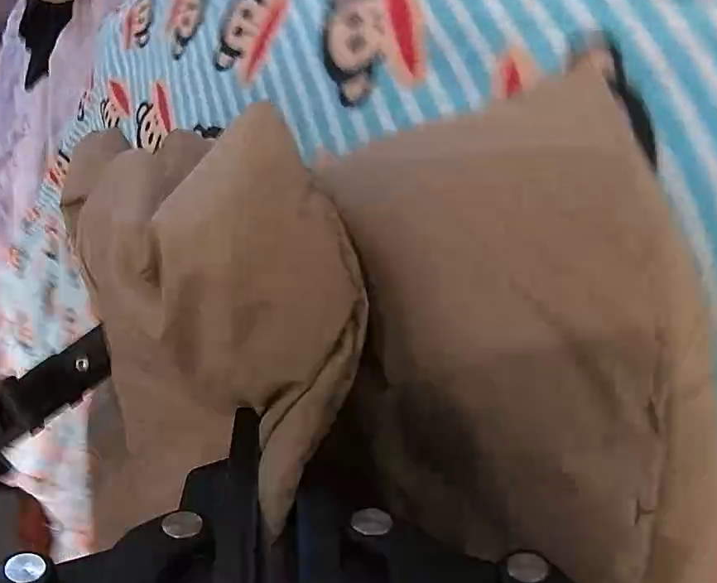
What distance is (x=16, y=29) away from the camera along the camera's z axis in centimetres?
112.8

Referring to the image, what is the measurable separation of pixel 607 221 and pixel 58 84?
0.870 meters

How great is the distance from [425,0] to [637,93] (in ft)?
0.355

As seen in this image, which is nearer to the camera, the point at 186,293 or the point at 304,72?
the point at 186,293

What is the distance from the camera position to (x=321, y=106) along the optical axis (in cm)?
25.1

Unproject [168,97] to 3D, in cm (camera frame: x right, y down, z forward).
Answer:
(-15.1, -16.2, 37.7)

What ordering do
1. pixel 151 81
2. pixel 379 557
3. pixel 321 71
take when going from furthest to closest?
pixel 151 81
pixel 321 71
pixel 379 557

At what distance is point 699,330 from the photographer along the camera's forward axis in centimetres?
12.0

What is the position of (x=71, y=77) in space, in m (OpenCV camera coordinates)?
(-0.427, -0.336, 0.642)

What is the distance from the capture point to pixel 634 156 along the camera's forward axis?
0.134 meters

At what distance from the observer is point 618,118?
0.138 metres

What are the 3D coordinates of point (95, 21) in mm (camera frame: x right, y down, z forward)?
(-352, -386, 572)

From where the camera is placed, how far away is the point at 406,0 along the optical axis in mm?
210

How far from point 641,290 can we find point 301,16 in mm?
232

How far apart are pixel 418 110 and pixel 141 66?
34.0 cm

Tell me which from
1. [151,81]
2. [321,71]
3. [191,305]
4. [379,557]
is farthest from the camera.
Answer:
[151,81]

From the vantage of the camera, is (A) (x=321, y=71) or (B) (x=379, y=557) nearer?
(B) (x=379, y=557)

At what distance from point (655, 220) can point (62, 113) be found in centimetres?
80.9

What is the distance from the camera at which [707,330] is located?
0.119 m

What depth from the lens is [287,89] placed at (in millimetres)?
270

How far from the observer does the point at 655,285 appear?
12.6 centimetres

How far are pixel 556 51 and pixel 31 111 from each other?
3.631ft

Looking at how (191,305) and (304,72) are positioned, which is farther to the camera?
(304,72)
